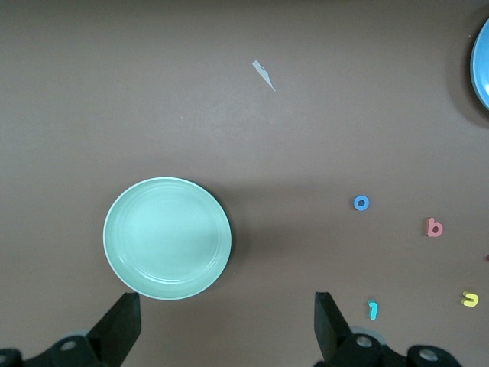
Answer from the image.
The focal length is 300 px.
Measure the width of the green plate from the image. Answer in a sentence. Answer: My estimate is 19.9 cm.
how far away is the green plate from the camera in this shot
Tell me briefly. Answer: 48.0 cm.
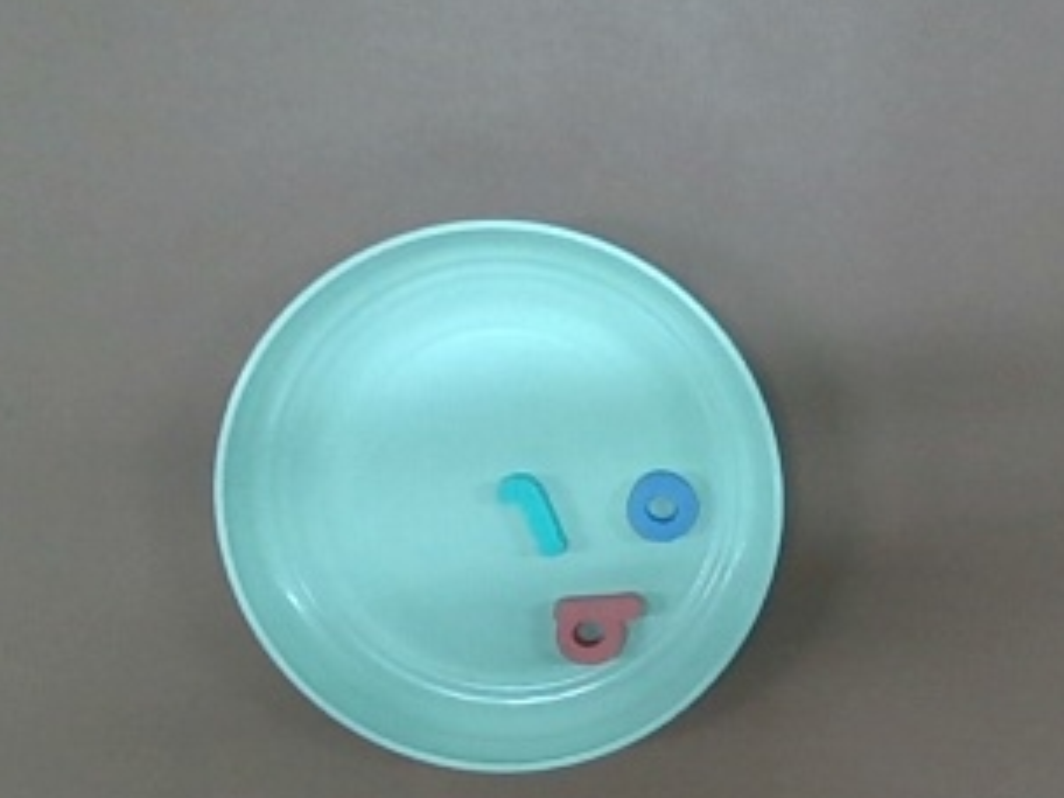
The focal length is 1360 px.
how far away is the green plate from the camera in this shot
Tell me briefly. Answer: 49.2 cm.
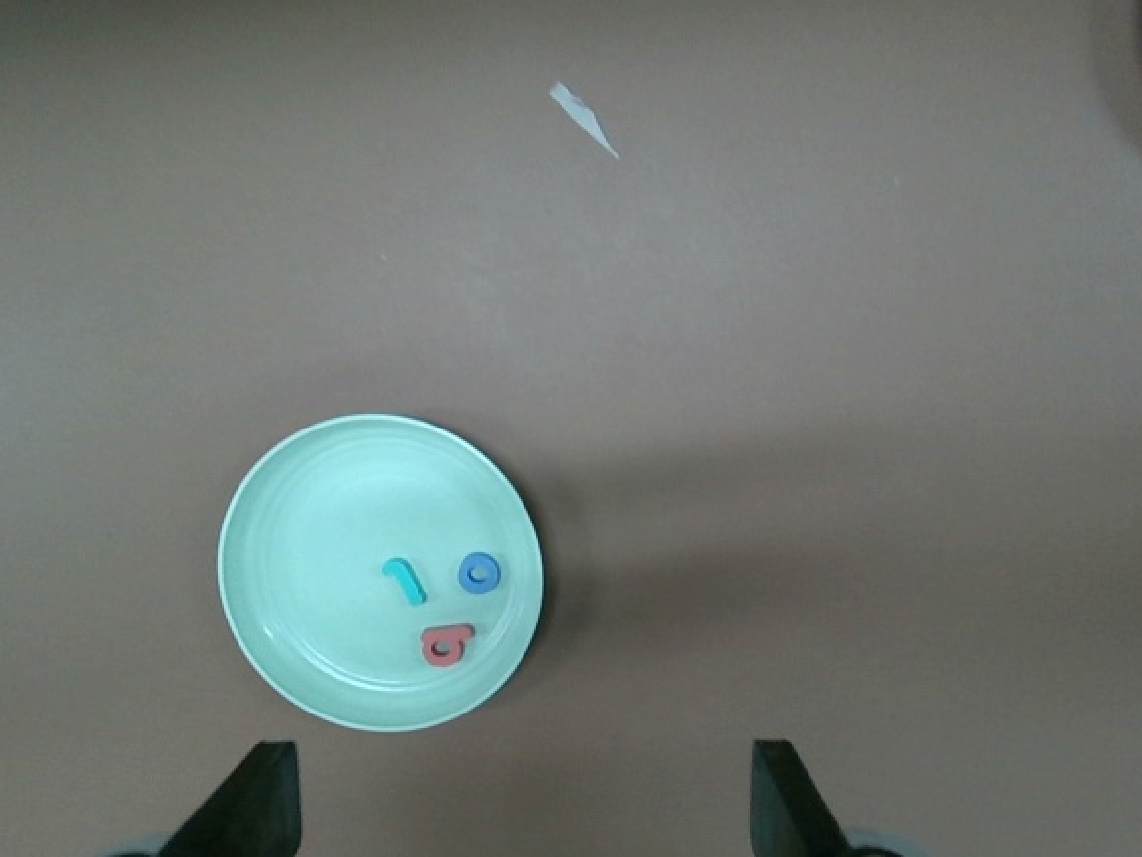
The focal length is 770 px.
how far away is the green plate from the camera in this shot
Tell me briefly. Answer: 48.2 cm.
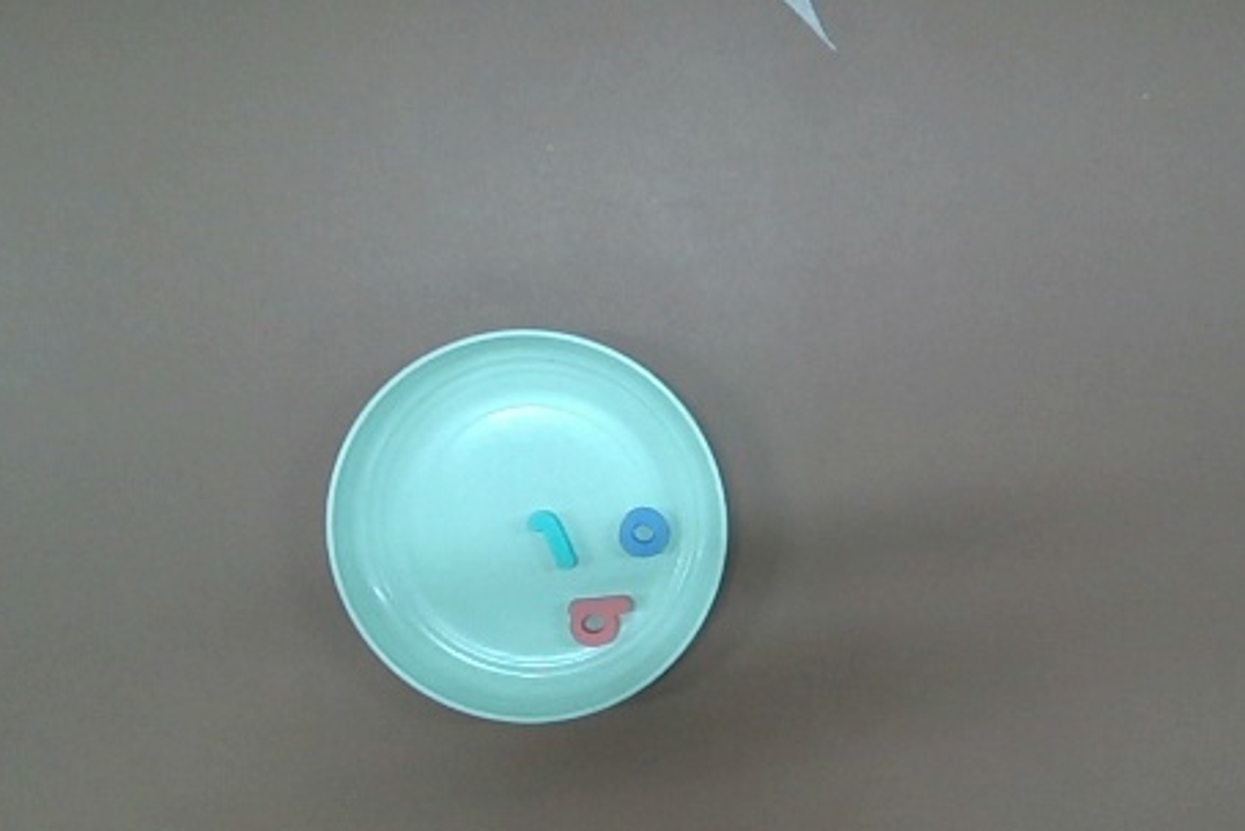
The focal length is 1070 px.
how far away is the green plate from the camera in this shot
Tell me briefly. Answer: 54.9 cm.
